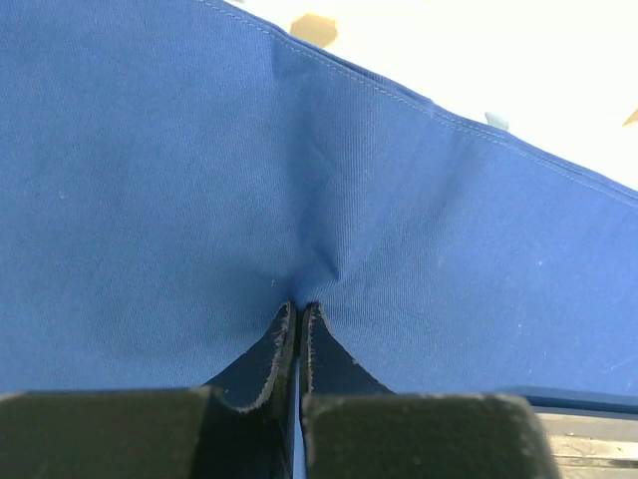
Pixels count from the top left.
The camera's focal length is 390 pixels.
Give me the range from the camera to the point at (422,215). Answer in a sentence. Relative to the camera, the point at (422,215) sits at a depth of 14.6 cm.
The point at (26,428) or the point at (397,166), farther from camera? Answer in a sentence. Of the two, the point at (26,428) and the point at (397,166), the farther is the point at (397,166).
Estimate depth: the point at (431,286). Answer in a sentence. The estimated depth of the point at (431,286) from the camera is 15.5 cm.
Looking at this photo, what's the depth of the point at (75,318)? Answer in a sentence. The distance from the camera to the point at (75,318) is 13.7 cm.
How far off is the point at (107,282) from whoever took this picture? Answer in a sentence. In this image, the depth of the point at (107,282) is roughly 13.6 cm.
How far does the camera sit from the point at (439,112)? Answer in a sentence. The range from the camera to the point at (439,112) is 13.8 cm.
